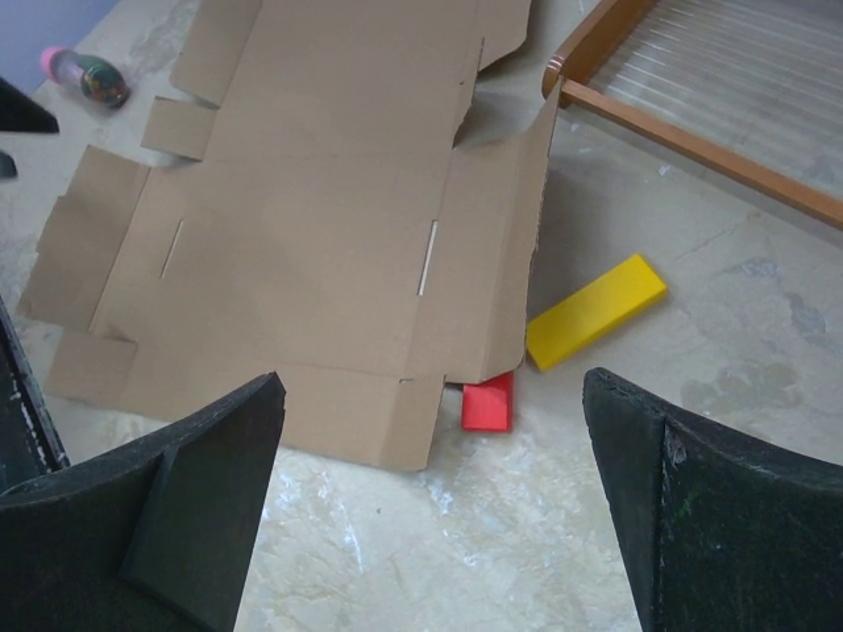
Using the cardboard located at (x=340, y=250) as the anchor, say whether the red block located at (x=488, y=402) is right or left of it in the image.
A: left
B: right
B
On the screen, to get to the yellow block located at (x=630, y=286), which vertical direction does the red block located at (x=488, y=402) need to take?
A: down
B: up
B
Does the yellow block located at (x=630, y=286) have to be pushed rightward to align with the gripper, assuming the gripper remains in place?
A: Yes
B: No
B
To land on the red block located at (x=488, y=402), should the cardboard located at (x=340, y=250) move up or down on screen?
A: up
B: down
B
